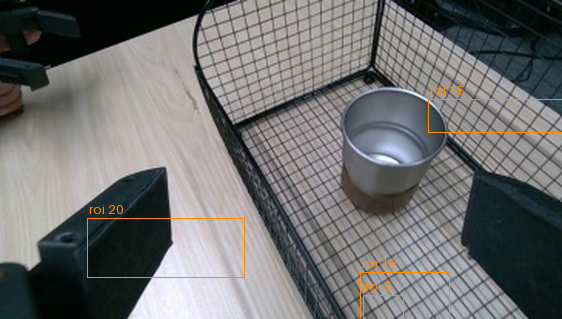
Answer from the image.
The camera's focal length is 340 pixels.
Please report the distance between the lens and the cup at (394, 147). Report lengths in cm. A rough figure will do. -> ~32 centimeters
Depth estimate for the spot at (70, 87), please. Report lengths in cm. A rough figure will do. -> ~46 centimeters
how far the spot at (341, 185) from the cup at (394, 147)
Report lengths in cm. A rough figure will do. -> ~6 centimeters
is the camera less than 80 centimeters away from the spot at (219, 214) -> Yes
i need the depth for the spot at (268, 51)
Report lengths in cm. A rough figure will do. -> ~47 centimeters
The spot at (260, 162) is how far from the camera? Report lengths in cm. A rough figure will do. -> ~36 centimeters
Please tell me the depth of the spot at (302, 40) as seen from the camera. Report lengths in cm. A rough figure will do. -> ~47 centimeters
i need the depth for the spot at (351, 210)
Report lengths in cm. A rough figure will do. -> ~31 centimeters
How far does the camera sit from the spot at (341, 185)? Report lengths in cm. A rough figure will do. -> ~33 centimeters
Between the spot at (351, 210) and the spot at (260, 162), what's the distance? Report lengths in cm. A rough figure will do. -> ~11 centimeters
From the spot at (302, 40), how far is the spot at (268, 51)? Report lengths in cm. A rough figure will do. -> ~5 centimeters
